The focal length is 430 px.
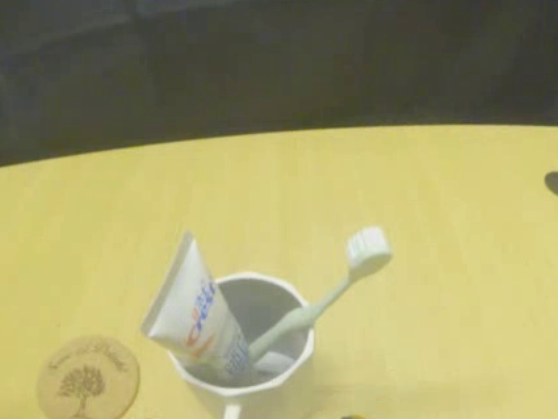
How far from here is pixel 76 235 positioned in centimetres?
40.5

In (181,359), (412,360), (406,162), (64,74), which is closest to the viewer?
(181,359)

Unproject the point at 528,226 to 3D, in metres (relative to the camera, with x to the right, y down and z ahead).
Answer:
(0.243, 0.013, 0.359)

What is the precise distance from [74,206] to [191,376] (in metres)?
0.348

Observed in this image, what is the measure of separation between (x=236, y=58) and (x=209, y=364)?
50.2 centimetres

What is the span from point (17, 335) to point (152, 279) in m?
0.140

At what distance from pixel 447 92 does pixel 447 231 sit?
0.303 metres

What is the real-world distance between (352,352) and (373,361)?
0.017 meters

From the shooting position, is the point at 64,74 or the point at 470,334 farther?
the point at 64,74

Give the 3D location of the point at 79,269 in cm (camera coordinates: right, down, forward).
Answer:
(-18.9, 6.3, 36.4)

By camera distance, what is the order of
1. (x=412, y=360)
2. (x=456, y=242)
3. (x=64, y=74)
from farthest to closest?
(x=64, y=74)
(x=456, y=242)
(x=412, y=360)

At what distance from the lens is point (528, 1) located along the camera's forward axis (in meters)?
0.449

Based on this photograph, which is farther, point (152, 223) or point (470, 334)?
point (152, 223)

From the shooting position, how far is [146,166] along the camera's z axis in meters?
0.502

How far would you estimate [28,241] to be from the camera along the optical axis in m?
0.406

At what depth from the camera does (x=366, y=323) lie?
0.298 metres

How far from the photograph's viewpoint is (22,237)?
413 millimetres

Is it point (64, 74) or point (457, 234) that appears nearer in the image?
point (457, 234)

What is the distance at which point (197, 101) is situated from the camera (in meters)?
0.601

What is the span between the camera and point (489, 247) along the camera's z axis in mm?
345

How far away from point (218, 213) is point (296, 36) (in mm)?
304

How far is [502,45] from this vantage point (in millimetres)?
501

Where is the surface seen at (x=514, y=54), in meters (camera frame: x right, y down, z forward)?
(0.342, -0.261, 0.507)
